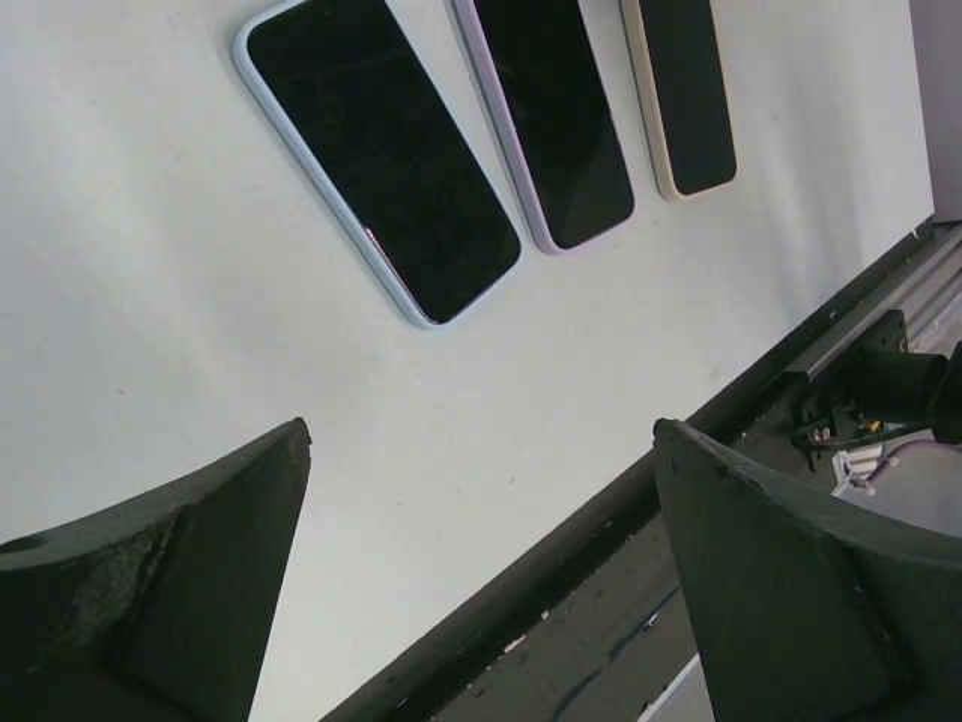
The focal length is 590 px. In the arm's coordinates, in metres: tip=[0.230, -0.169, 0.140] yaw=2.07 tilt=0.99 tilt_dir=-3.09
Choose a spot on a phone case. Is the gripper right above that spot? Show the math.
Phone case: pixel (669, 191)
Going straight down, the gripper lands at: (317, 398)
Offset right in the picture: about 0.228 m
Offset up in the picture: about 0.123 m
Picture right, in the arm's axes = (cos(yaw), sin(yaw)) = (cos(2.07), sin(2.07)) = (-0.479, 0.878)
Picture up, in the arm's axes = (-sin(yaw), cos(yaw)) = (-0.878, -0.479)
Move = offset right * picture right + offset up * picture up = 0.228 * (-0.479, 0.878) + 0.123 * (-0.878, -0.479) = (-0.217, 0.141) m
New position = tip + move = (0.230, -0.169) + (-0.217, 0.141) = (0.013, -0.028) m
Distance to move = sqrt((-0.217)^2 + 0.141^2) = 0.259 m
Lined up (within 0.02 m)? 0.259 >= 0.02, so no
